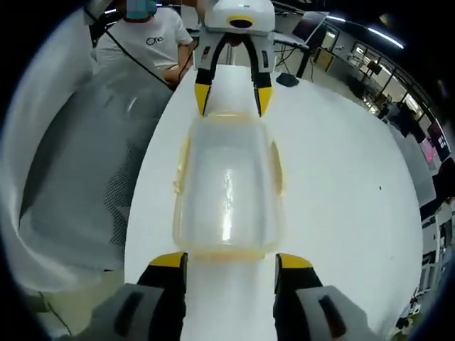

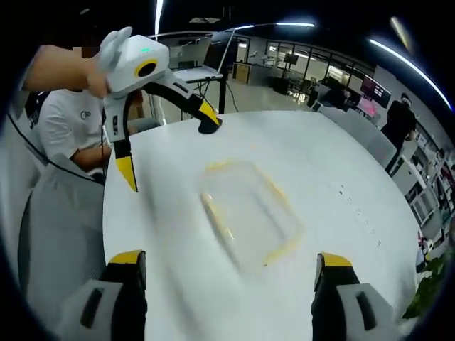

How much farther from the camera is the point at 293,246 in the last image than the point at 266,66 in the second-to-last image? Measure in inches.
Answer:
3.6 inches
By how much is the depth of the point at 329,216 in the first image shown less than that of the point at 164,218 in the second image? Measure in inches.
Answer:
1.6 inches
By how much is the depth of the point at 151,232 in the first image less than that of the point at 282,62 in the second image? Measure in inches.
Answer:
128.4 inches
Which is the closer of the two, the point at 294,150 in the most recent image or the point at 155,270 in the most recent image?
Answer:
the point at 155,270 in the most recent image
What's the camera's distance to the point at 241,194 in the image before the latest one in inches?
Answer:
8.9 inches
